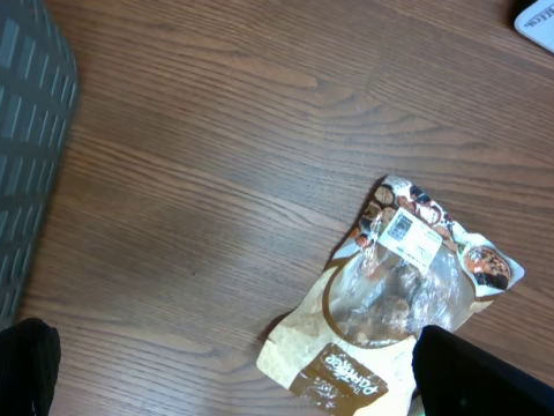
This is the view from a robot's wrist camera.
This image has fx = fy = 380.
Does the tan snack pouch come after or before the image centre in a right-to-left scan?
before

With pixel x increasing to the right, is the tan snack pouch's x-coordinate minus the image centre's x negative or positive?
positive

